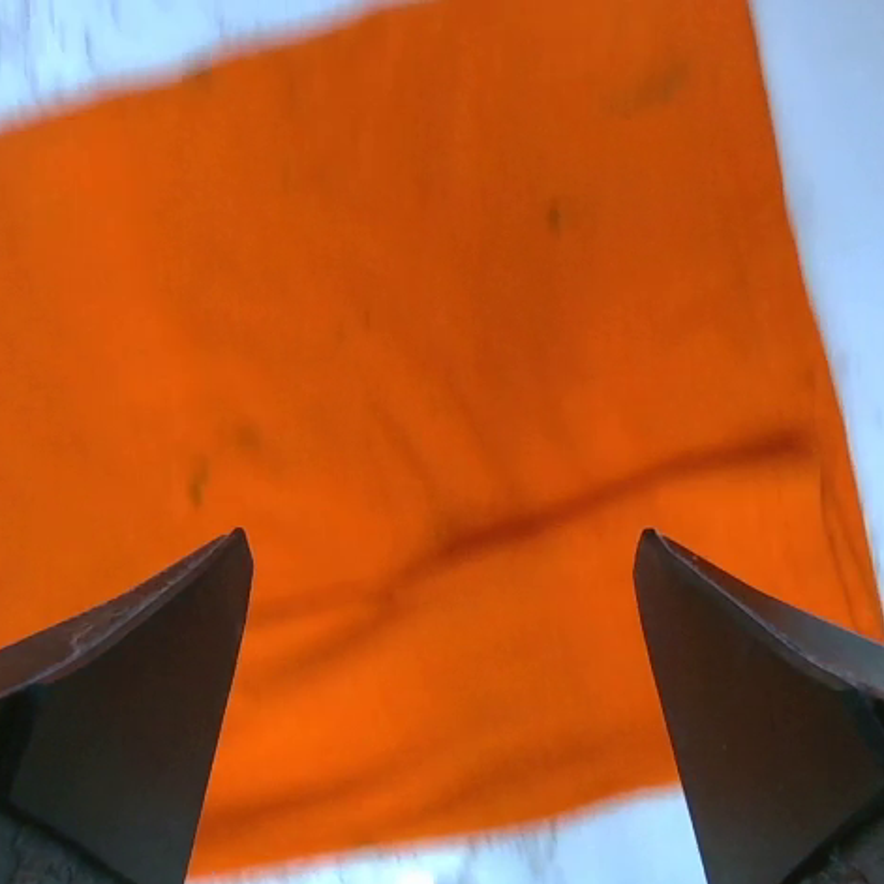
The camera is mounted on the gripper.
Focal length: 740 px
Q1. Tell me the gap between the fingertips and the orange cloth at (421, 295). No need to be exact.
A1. 136 mm.

